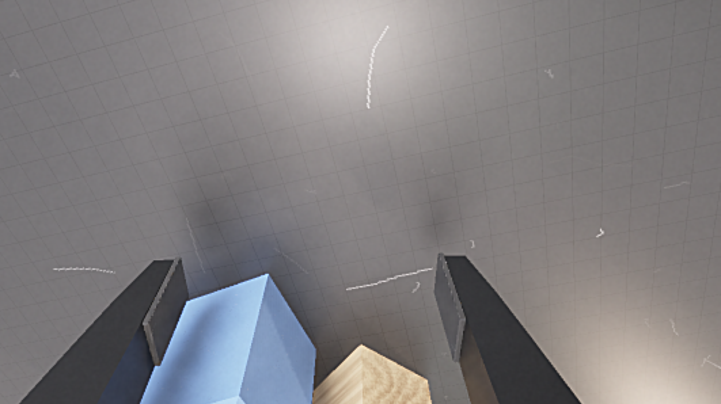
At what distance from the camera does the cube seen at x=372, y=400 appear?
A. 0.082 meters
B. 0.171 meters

B.

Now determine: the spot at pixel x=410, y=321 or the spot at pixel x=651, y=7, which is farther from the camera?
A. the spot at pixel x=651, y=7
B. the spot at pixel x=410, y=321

B.

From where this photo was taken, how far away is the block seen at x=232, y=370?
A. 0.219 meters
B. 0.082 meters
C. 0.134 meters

C.

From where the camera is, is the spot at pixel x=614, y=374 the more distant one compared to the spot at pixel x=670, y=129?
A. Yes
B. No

A.

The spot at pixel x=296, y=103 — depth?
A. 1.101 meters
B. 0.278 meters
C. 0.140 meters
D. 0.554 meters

C.

